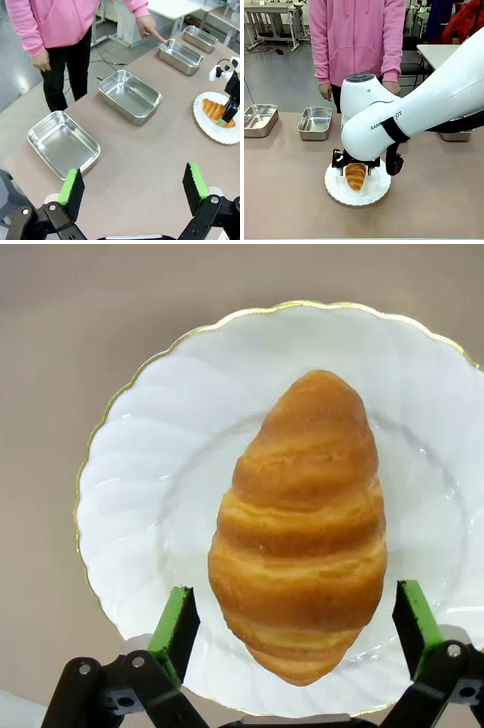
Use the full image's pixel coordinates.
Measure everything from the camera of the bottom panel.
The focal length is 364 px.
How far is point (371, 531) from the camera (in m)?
0.120
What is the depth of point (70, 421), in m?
0.148
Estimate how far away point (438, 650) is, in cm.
9.0
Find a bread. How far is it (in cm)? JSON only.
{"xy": [300, 527], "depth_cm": 11.5}
